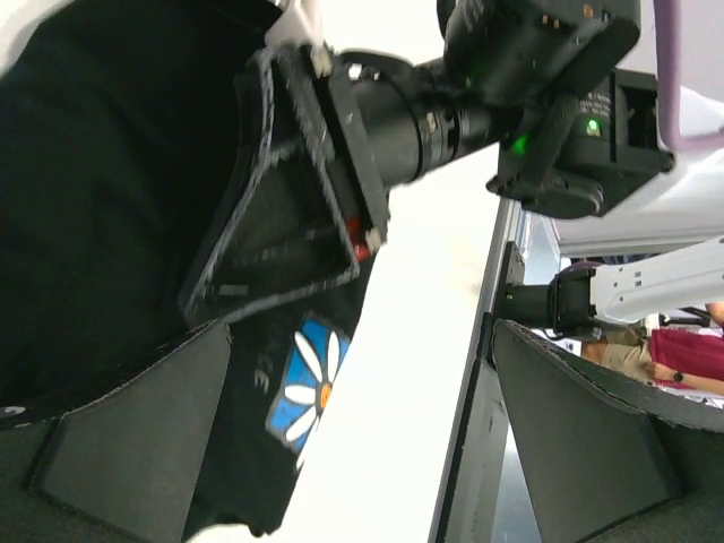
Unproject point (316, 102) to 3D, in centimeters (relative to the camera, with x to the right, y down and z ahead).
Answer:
(-2.0, -7.2, 18.2)

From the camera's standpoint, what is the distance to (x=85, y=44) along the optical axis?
0.18m

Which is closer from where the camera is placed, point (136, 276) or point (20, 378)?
point (20, 378)

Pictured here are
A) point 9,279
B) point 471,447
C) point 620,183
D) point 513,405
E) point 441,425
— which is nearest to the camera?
point 513,405

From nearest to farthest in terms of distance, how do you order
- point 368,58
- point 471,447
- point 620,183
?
1. point 368,58
2. point 620,183
3. point 471,447

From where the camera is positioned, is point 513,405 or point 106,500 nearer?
point 106,500

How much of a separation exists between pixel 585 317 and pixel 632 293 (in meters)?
0.07

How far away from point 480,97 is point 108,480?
0.21 meters

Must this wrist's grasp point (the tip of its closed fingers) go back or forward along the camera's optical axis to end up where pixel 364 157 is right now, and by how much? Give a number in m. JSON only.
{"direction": "forward", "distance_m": 0.043}

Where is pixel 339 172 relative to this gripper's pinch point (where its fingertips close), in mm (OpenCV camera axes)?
(-9, -63, 44)

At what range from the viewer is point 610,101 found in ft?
0.80

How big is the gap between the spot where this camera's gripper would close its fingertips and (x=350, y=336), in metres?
0.14

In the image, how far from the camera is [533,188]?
9.50 inches

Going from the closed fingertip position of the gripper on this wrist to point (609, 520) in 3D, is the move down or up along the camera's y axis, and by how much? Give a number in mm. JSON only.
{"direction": "down", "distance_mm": 27}

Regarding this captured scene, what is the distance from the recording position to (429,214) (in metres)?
0.47

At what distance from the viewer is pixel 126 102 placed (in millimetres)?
191

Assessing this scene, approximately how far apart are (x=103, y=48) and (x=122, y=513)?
0.19 m

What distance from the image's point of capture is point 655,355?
2.65m

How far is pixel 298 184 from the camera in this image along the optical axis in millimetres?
194

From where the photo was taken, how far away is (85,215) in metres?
0.17

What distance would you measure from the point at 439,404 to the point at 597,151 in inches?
12.30

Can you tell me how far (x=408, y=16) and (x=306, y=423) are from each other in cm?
40.8

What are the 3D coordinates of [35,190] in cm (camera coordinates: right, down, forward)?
(-12.0, -3.2, 15.9)

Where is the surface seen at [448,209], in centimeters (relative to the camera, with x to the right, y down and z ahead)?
(9.5, -7.9, 50.8)

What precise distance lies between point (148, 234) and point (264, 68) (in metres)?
0.09

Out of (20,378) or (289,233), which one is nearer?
(20,378)

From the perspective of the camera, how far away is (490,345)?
22.96 inches
